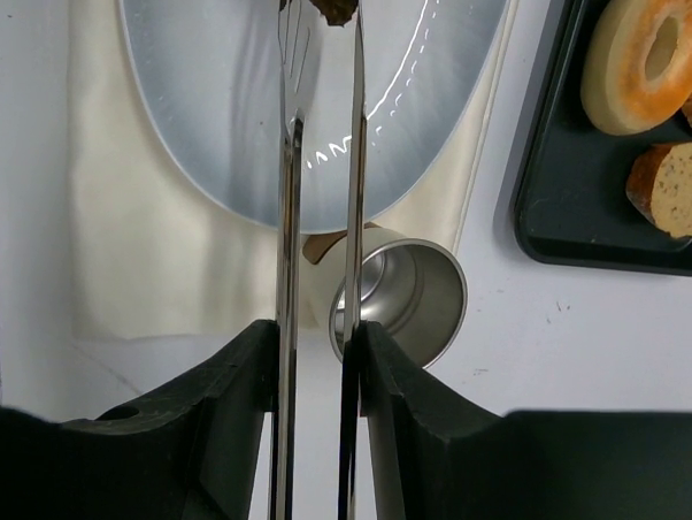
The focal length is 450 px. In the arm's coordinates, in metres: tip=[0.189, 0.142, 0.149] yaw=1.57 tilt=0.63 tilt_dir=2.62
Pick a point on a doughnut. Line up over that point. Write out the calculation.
Doughnut: at (637, 77)
Going straight down, the gripper lands at: (249, 235)
Error right in the picture ~ 0.244 m
Error up in the picture ~ 0.090 m
Picture right, in the arm's axes = (cos(yaw), sin(yaw)) = (cos(1.57), sin(1.57)) = (0.001, 1.000)
Picture up, in the arm's axes = (-sin(yaw), cos(yaw)) = (-1.000, 0.001)
Move = error right * picture right + error up * picture up = 0.244 * (0.001, 1.000) + 0.090 * (-1.000, 0.001) = (-0.090, 0.244) m
Target = tip + move = (0.189, 0.142) + (-0.090, 0.244) = (0.099, 0.386) m
Distance to move = sqrt((-0.090)**2 + 0.244**2) = 0.260 m
Lined up to begin with (within 0.02 m)? 0.260 >= 0.02, so no
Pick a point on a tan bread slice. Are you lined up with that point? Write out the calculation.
Tan bread slice: at (660, 181)
Going straight down, the gripper lands at: (249, 235)
Error right in the picture ~ 0.307 m
Error up in the picture ~ 0.020 m
Picture right, in the arm's axes = (cos(yaw), sin(yaw)) = (cos(1.57), sin(1.57)) = (0.001, 1.000)
Picture up, in the arm's axes = (-sin(yaw), cos(yaw)) = (-1.000, 0.001)
Move = error right * picture right + error up * picture up = 0.307 * (0.001, 1.000) + 0.020 * (-1.000, 0.001) = (-0.020, 0.307) m
Target = tip + move = (0.189, 0.142) + (-0.020, 0.307) = (0.169, 0.449) m
Distance to move = sqrt((-0.020)**2 + 0.307**2) = 0.308 m
Lined up (within 0.02 m)? 0.308 >= 0.02, so no
